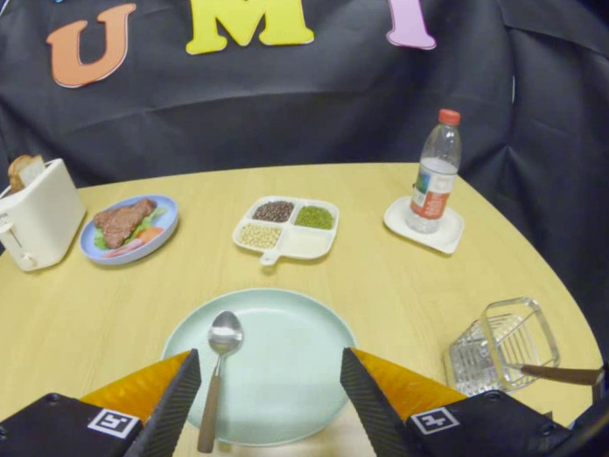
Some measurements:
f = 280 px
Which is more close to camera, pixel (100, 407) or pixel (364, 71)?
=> Pixel (100, 407).
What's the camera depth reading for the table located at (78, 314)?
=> 29 cm.
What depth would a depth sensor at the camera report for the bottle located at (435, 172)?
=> 39 cm.
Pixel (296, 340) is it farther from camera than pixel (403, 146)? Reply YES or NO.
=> NO.
